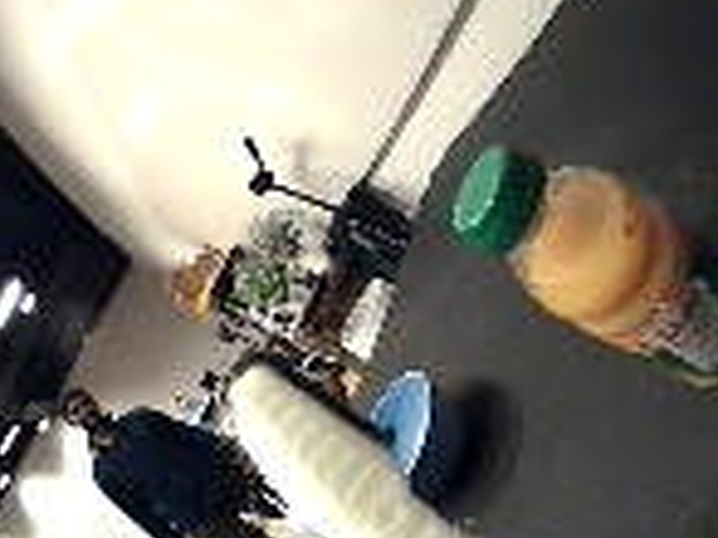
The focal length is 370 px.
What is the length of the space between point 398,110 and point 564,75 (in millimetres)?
509

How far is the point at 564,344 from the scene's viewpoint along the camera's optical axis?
349 millimetres

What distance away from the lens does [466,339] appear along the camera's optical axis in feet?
1.76

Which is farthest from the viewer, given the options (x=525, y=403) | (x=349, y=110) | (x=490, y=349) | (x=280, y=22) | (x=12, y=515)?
(x=12, y=515)

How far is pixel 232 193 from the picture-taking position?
5.792 feet

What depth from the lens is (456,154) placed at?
0.96 m

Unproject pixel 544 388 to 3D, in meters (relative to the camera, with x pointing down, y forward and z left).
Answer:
(0.113, 0.348, -0.175)

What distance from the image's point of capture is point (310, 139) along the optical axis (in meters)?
1.19

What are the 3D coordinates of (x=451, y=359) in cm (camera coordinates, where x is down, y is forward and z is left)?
(12.7, 54.7, -13.1)

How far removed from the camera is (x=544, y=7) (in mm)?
600

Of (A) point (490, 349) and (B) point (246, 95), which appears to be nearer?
(A) point (490, 349)

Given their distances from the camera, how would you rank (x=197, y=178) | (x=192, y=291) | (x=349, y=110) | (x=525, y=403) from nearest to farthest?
(x=525, y=403) < (x=349, y=110) < (x=197, y=178) < (x=192, y=291)

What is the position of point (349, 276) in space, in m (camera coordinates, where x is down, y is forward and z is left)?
(0.034, 1.720, 0.041)

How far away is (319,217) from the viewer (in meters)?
1.66

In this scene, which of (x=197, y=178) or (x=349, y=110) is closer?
(x=349, y=110)

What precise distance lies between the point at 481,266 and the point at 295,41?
68.5cm

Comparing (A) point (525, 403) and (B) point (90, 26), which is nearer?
(A) point (525, 403)

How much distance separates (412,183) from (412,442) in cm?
93.2

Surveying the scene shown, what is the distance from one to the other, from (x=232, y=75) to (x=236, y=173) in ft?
2.03

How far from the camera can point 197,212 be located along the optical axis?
2.17 meters

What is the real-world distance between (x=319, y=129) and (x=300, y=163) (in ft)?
0.80

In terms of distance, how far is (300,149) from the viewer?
4.159 ft

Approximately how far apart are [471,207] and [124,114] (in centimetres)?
174.4
